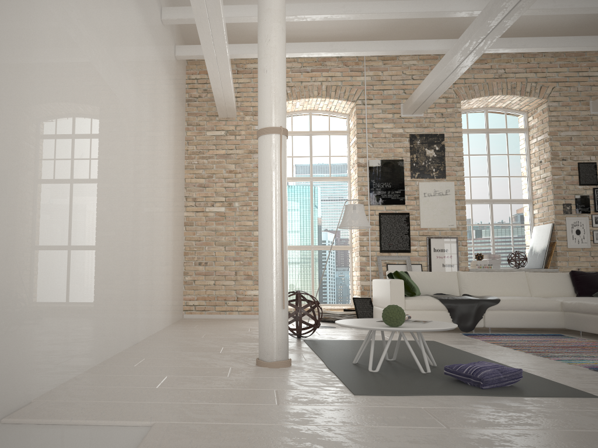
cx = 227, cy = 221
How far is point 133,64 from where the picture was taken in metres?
5.37

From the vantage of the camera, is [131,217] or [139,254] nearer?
[131,217]

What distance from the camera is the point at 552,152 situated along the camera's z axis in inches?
346

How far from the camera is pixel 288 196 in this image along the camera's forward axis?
380 inches

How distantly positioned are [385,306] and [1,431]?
5500mm

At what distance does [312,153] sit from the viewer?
382 inches

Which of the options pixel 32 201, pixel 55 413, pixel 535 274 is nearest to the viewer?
pixel 55 413

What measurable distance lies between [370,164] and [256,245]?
2397 mm

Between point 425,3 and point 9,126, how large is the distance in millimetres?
5915

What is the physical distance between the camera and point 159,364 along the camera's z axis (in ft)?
13.7

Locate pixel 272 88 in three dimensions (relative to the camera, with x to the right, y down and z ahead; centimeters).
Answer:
(37, -109, 427)

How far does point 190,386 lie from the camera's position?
333 cm

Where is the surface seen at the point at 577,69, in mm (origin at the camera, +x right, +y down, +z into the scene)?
(5985, -2605, 8902)

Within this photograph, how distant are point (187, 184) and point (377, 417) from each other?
22.5 feet

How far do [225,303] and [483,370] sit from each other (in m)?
5.80

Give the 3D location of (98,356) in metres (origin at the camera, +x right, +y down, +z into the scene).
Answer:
(-1.03, 1.09, 4.17)

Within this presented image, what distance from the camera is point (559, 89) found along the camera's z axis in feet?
29.2

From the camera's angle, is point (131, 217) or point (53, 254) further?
point (131, 217)

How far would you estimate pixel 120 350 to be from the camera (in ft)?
15.9

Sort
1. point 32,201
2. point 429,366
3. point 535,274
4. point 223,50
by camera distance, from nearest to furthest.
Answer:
point 32,201 < point 429,366 < point 223,50 < point 535,274

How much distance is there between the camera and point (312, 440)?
2.24 m

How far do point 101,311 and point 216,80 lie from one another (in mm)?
4290

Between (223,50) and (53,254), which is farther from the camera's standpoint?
(223,50)
